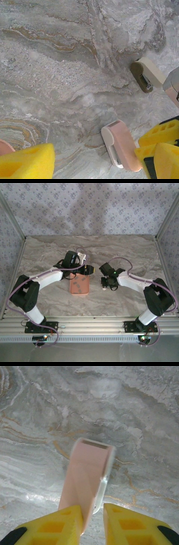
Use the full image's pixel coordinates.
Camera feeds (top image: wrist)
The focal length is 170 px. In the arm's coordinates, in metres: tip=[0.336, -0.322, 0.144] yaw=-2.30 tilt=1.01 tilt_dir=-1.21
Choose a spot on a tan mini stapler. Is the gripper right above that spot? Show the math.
Tan mini stapler: at (146, 74)
Spot straight below the gripper: (37, 157)
Gap right in the image ≈ 0.161 m
Gap up in the image ≈ 0.137 m
Image right, in the arm's axes = (cos(yaw), sin(yaw)) = (cos(-2.30), sin(-2.30)) = (-0.666, -0.746)
Image up, in the arm's axes = (-sin(yaw), cos(yaw)) = (0.746, -0.666)
Move = gap right * image right + gap up * image up = 0.161 * (-0.666, -0.746) + 0.137 * (0.746, -0.666) = (-0.005, -0.211) m
Goal = tip + move = (0.336, -0.322) + (-0.005, -0.211) = (0.331, -0.533) m
Length of the move = sqrt((-0.005)^2 + (-0.211)^2) = 0.211 m
Lined up (within 0.02 m)? 0.211 >= 0.02, so no
